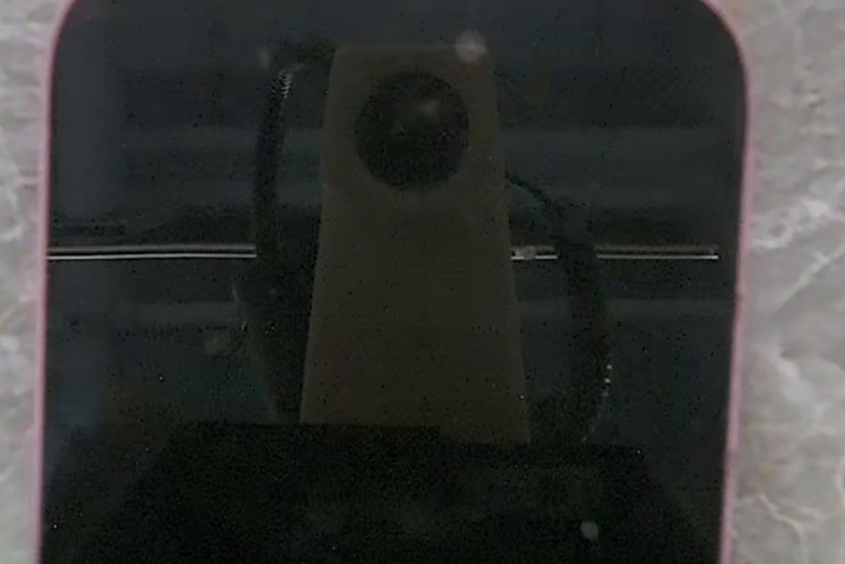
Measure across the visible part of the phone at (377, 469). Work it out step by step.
Real size ~ 7.2 cm
Edge pixels: (40, 457), (729, 482)
Apparent size = sqrt((729 - 40)**2 + (482 - 457)**2) = 689 px
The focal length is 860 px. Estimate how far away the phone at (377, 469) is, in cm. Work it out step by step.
Distance from the camera = focal length * real size / apparent size = 860 * 7.2 / 689 = 9.0 cm
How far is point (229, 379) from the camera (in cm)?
8.9
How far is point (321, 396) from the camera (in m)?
0.089
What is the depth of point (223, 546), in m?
0.090
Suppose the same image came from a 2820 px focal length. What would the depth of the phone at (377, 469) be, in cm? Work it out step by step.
Distance from the camera = focal length * real size / apparent size = 2820 * 7.2 / 689 = 29.5 cm
